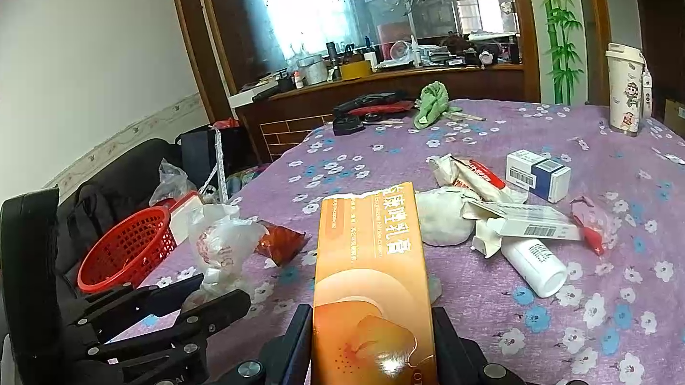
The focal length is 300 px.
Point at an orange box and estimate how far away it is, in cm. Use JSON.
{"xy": [373, 367], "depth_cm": 9.6}
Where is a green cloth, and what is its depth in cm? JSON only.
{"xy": [435, 99], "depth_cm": 58.6}
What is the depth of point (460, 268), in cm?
23.9
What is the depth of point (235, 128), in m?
1.202
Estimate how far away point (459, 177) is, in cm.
32.0
